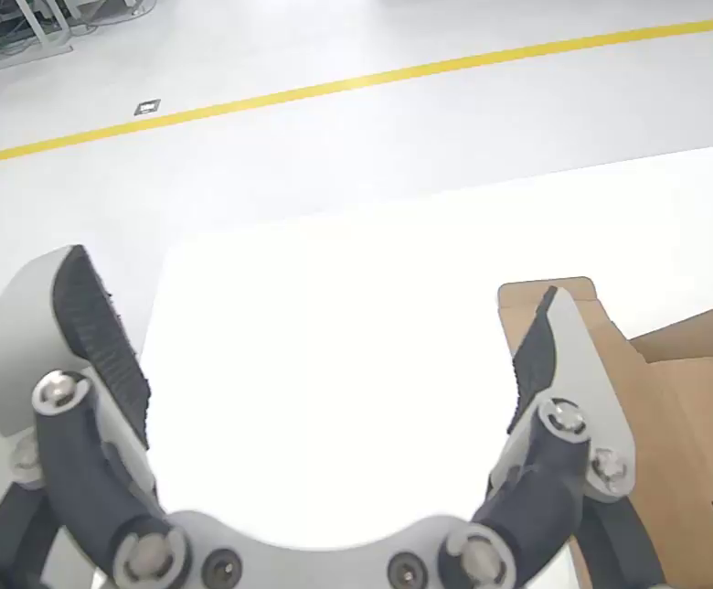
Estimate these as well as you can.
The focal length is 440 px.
**Question:** camera to point x=423, y=318 distance pls
**Answer:** ~0.38 meters

**Question:** Length of the straight line joining point x=328, y=106 and point x=423, y=318?
**Answer:** ~1.65 meters

**Question:** Could you estimate how much farther point x=516, y=120 is from the camera than point x=540, y=489?
**Answer:** ~1.51 meters

**Question:** How far is point x=546, y=118 from where the picture was taken?
**Answer:** ~1.57 meters

